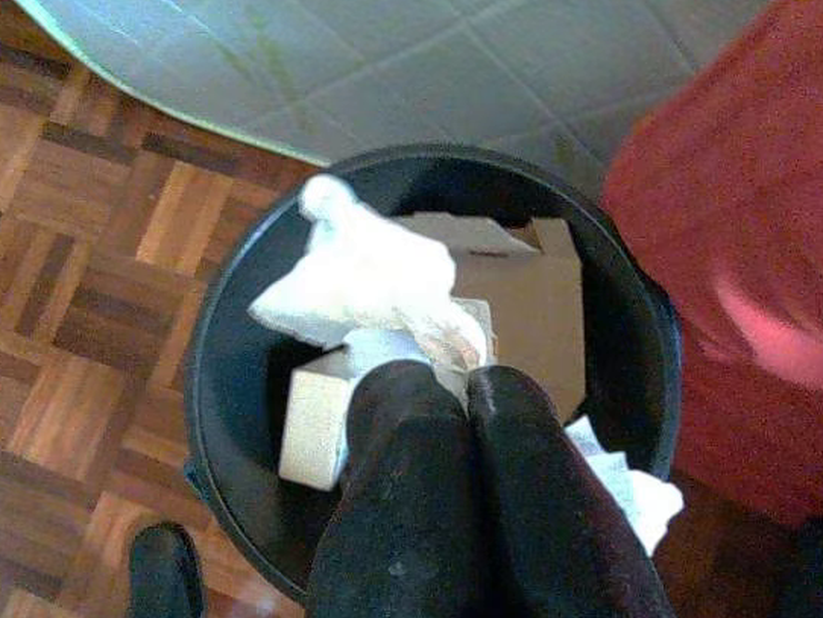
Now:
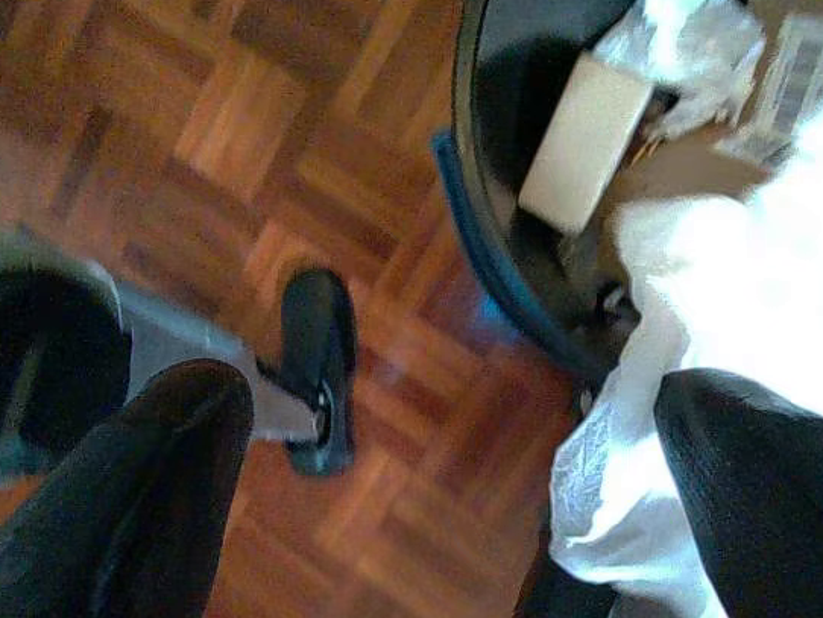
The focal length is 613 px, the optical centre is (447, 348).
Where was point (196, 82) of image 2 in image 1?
[23, 386]
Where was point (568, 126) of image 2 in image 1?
[299, 415]
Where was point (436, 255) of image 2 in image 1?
hidden
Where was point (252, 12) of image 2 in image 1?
[71, 322]
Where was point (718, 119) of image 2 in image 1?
hidden
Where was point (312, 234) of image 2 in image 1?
[145, 497]
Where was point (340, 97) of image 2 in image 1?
[156, 378]
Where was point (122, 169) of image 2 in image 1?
out of view
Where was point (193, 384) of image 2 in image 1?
on the gripper
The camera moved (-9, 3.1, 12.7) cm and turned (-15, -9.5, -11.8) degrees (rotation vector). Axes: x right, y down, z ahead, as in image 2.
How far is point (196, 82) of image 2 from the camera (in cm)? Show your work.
Match in image 1: (23, 386)
Lens distortion: small
Without the rotation = (23, 386) rotated by (15, 9.5, 11.8) degrees = (164, 155)
Disparity in y = 155 − 82 = 73 px
Pixels from centre = 155 − 348 = -193 px
Depth = (focal length × move down − pixels from centre × move ahead) / disparity = (613 × 3.1 − (-193) × 12.7) / 73 = (1900.3 − (-2451.1)) / 73 = 4351.4 / 73 = 59.6 cm
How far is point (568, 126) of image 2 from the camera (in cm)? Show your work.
Match in image 1: (299, 415)
Lens distortion: small
Without the rotation = (299, 415) rotated by (15, 9.5, 11.8) degrees = (408, 234)
Disparity in x = 408 − 568 = -160 px
Pixels from centre = 408 − 447 = -39 px
Depth = (focal length × move right − pixels from centre × move ahead) / disparity = (613 × (-9) − (-39) × 12.7) / (-160) = (-5517 − (-495.3)) / (-160) = -5021.7 / (-160) = 31.4 cm
